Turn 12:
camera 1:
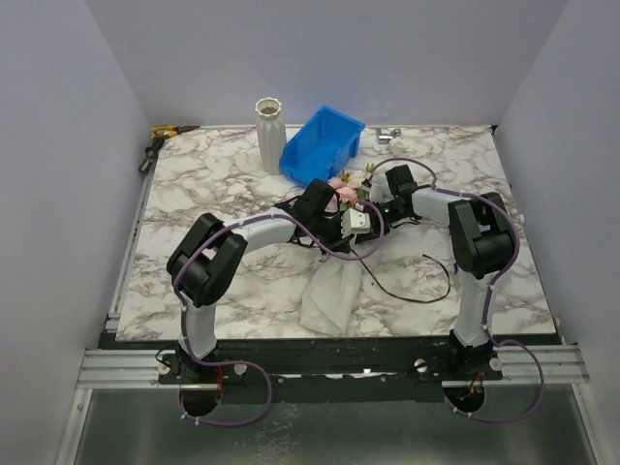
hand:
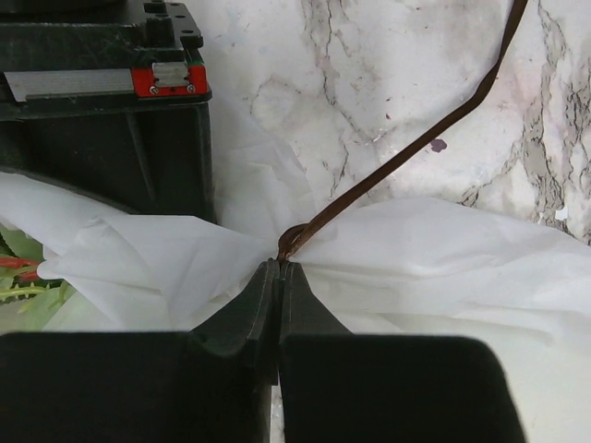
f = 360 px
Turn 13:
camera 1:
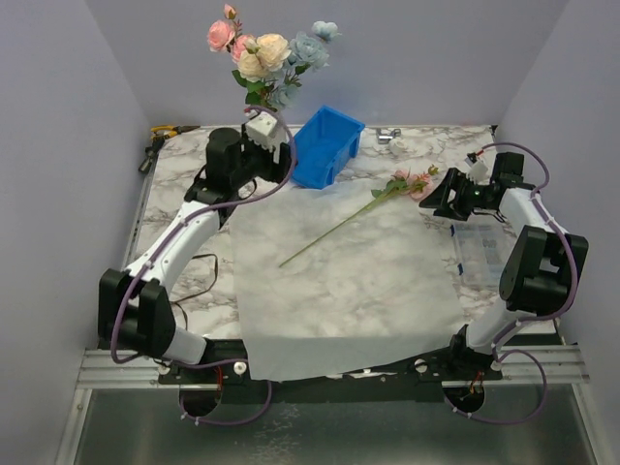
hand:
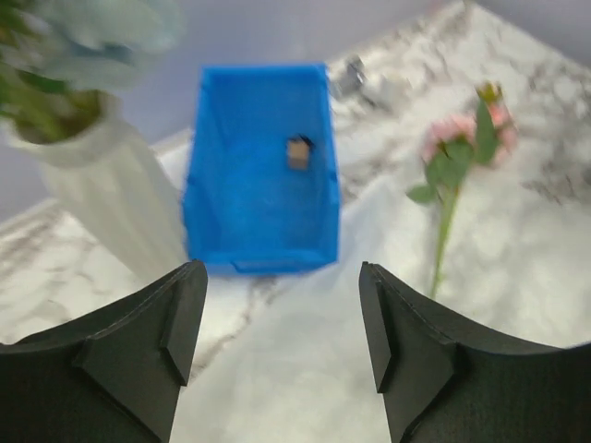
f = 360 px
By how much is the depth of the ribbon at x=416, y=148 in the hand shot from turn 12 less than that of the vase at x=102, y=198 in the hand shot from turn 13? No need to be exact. 0.06 m
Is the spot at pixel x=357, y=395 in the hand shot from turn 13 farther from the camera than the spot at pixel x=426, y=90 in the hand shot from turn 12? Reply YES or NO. YES
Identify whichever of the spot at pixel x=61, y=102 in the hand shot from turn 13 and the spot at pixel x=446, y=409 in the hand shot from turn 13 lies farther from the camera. the spot at pixel x=61, y=102 in the hand shot from turn 13
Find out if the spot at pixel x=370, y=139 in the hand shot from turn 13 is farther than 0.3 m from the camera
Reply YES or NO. YES
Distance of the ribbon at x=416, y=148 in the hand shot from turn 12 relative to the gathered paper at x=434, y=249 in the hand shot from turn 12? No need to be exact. approximately 0.06 m
